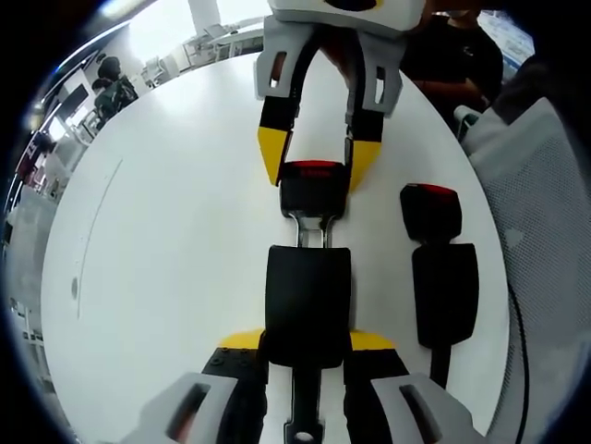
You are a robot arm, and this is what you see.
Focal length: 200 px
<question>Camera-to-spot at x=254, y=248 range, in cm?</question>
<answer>15.0</answer>
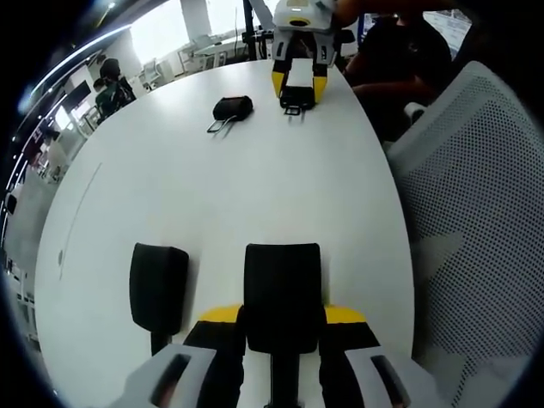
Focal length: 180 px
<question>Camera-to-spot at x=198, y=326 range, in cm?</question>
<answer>6.9</answer>
